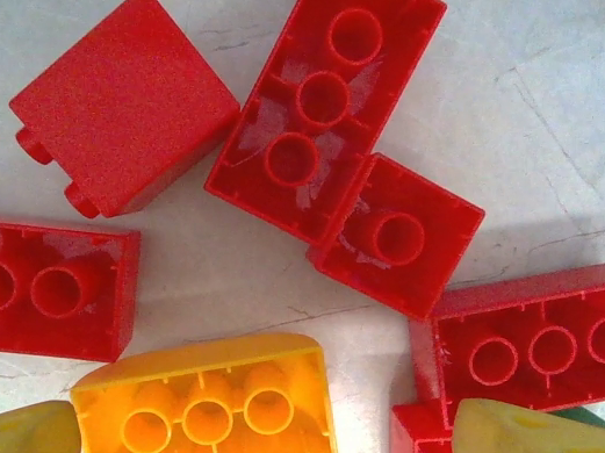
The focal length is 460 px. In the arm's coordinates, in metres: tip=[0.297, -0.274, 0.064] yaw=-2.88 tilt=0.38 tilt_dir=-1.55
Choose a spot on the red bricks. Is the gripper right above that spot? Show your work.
Red bricks: at (328, 100)
Going straight down, the gripper lands at: (255, 379)
Gap right in the image: about 0.018 m
Gap up in the image: about 0.070 m
Image right, in the arm's axes = (cos(yaw), sin(yaw)) = (cos(-2.88), sin(-2.88)) = (-0.966, -0.259)
Image up, in the arm's axes = (-sin(yaw), cos(yaw)) = (0.259, -0.966)
Move = gap right * image right + gap up * image up = 0.018 * (-0.966, -0.259) + 0.070 * (0.259, -0.966) = (0.001, -0.072) m
Target = tip + move = (0.297, -0.274) + (0.001, -0.072) = (0.298, -0.346) m
Distance to move = sqrt(0.001^2 + (-0.072)^2) = 0.072 m
Lined up (within 0.02 m)? 0.072 >= 0.02, so no
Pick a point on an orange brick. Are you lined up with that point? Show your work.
Orange brick: at (208, 415)
Going straight down, the gripper lands at: (255, 379)
Gap right in the image: about -0.013 m
Gap up in the image: about -0.012 m
Image right, in the arm's axes = (cos(yaw), sin(yaw)) = (cos(-2.88), sin(-2.88)) = (-0.966, -0.259)
Image up, in the arm's axes = (-sin(yaw), cos(yaw)) = (0.259, -0.966)
Move = gap right * image right + gap up * image up = -0.013 * (-0.966, -0.259) + (-0.012) * (0.259, -0.966) = (0.009, 0.015) m
Target = tip + move = (0.297, -0.274) + (0.009, 0.015) = (0.306, -0.259) m
Distance to move = sqrt(0.009^2 + 0.015^2) = 0.017 m
Lined up (within 0.02 m)? 0.017 < 0.02, so yes
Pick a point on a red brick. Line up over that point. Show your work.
Red brick: at (7, 295)
Going straight down, the gripper lands at: (255, 379)
Gap right in the image: about -0.063 m
Gap up in the image: about 0.022 m
Image right, in the arm's axes = (cos(yaw), sin(yaw)) = (cos(-2.88), sin(-2.88)) = (-0.966, -0.259)
Image up, in the arm's axes = (-sin(yaw), cos(yaw)) = (0.259, -0.966)
Move = gap right * image right + gap up * image up = -0.063 * (-0.966, -0.259) + 0.022 * (0.259, -0.966) = (0.067, -0.005) m
Target = tip + move = (0.297, -0.274) + (0.067, -0.005) = (0.364, -0.279) m
Distance to move = sqrt(0.067^2 + (-0.005)^2) = 0.067 m
Lined up already (within 0.02 m)? 0.067 >= 0.02, so no
